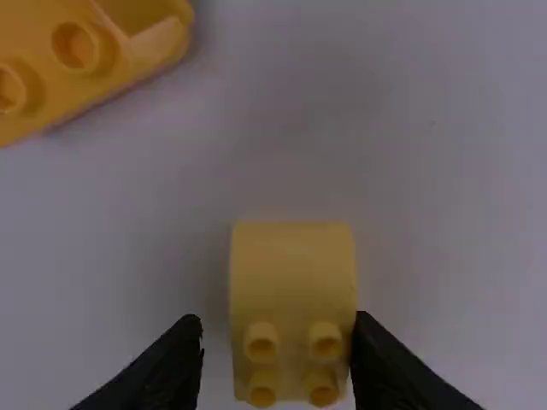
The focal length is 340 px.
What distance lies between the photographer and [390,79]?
8.0 centimetres

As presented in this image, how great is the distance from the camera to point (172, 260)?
0.10 meters

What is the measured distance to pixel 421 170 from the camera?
0.290 feet

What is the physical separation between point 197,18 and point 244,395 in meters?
0.09

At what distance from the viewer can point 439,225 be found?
95 mm

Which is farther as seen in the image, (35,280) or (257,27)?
(35,280)

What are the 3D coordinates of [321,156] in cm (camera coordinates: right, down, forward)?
(1.2, -1.3, 8.7)

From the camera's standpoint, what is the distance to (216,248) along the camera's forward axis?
96mm

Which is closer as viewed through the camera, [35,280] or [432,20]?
[432,20]

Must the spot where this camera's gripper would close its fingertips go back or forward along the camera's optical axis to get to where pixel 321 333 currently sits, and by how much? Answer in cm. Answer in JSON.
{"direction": "back", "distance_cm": 1.9}

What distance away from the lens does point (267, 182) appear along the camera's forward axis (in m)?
0.09

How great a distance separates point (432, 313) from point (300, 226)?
0.182 ft

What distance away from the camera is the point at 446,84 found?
0.263 ft

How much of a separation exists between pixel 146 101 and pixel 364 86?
53 mm

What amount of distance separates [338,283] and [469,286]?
0.05m

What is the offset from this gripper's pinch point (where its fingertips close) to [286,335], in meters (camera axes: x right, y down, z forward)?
(0.002, -0.005, -0.016)

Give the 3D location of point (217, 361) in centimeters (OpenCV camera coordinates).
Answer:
(-1.9, 5.2, 11.3)

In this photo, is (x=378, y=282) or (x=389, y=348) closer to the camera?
(x=389, y=348)

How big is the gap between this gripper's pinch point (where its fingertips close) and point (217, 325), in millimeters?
22

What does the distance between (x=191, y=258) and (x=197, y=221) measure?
1.2cm

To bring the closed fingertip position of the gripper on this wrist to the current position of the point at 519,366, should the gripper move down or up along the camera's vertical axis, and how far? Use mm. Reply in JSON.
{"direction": "down", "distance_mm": 20}

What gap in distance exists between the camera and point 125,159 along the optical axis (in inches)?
3.38

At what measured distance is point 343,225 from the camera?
90 millimetres

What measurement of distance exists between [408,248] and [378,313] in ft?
0.08

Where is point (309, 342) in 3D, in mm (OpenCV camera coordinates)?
(8, 31, 78)
